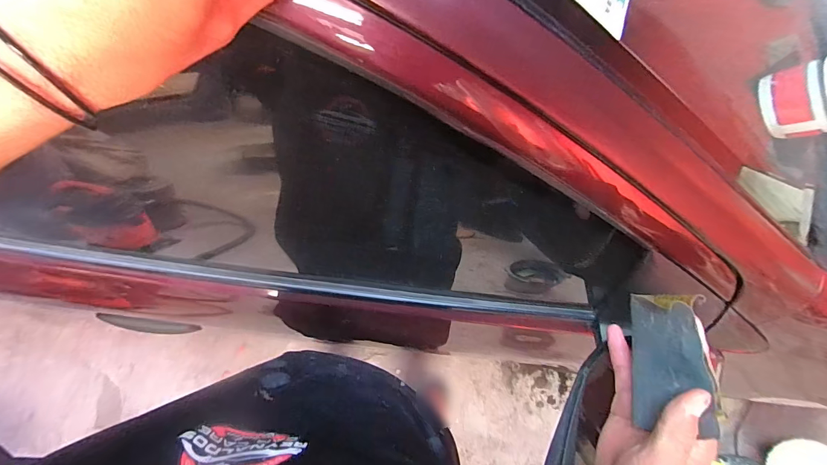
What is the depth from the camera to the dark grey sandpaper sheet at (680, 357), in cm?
30.3
